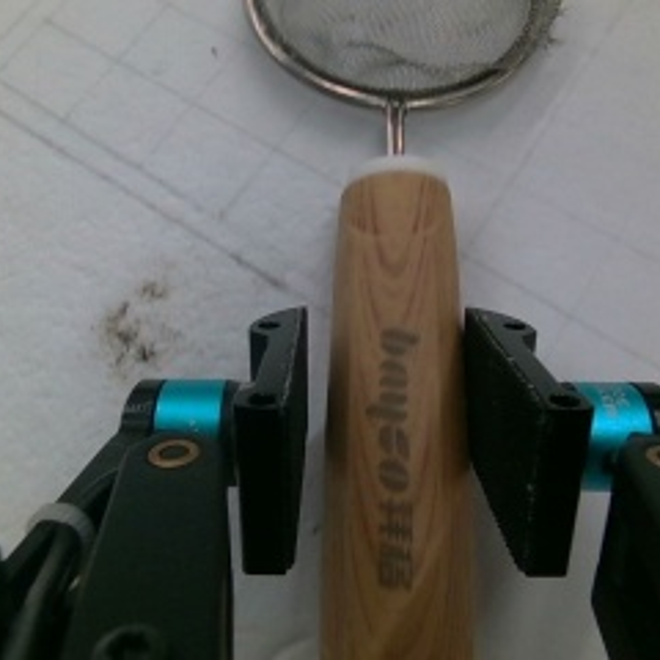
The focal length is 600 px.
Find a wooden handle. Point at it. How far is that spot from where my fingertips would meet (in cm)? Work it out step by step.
Where the fingertips would meet: at (378, 369), depth: about 11.4 cm
Wooden handle: at (397, 526), depth: about 7.9 cm
Ahead = object depth - fingertip depth = 7.9 - 11.4 = -3.5 cm
Right of the fingertips: about 0.0 cm
Down from the fingertips: about 1.8 cm
Distance = sqrt(ahead^2 + right^2 + down^2) = sqrt((-3.5)^2 + 0.0^2 + 1.8^2) = 3.9 cm
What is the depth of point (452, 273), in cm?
9.6
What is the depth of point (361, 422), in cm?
8.4
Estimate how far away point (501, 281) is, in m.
0.122
